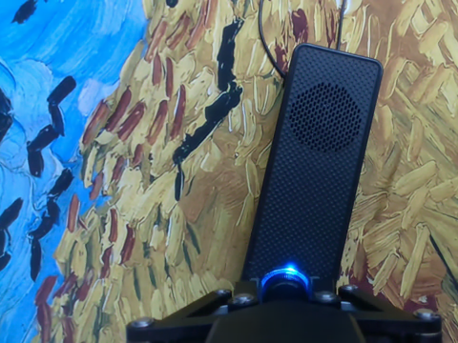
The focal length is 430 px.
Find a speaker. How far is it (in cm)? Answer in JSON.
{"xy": [332, 81], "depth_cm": 26.7}
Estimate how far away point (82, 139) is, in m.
0.300
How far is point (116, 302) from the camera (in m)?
0.302
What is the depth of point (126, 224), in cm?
30.4
